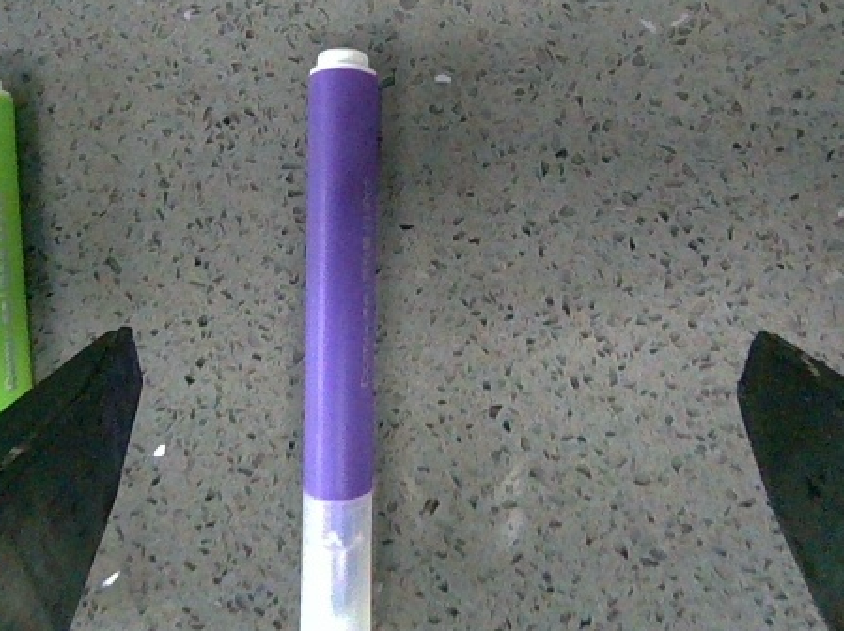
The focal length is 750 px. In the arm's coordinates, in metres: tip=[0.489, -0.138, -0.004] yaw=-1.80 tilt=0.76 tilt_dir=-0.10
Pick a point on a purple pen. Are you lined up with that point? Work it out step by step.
Purple pen: pixel (344, 85)
Spot straight below the gripper: (431, 370)
Gap right in the image ≈ -0.019 m
Gap up in the image ≈ 0.060 m
Image right, in the arm's axes = (cos(yaw), sin(yaw)) = (cos(-1.80), sin(-1.80)) = (-0.227, -0.974)
Image up, in the arm's axes = (-sin(yaw), cos(yaw)) = (0.974, -0.227)
Move = gap right × image right + gap up × image up = -0.019 × (-0.227, -0.974) + 0.060 × (0.974, -0.227) = (0.063, 0.005) m
Goal = tip + move = (0.489, -0.138) + (0.063, 0.005) = (0.552, -0.133) m
Length of the move = √(0.063² + 0.005²) = 0.063 m
Lined up (within 0.02 m)? 0.063 ≥ 0.02, so no
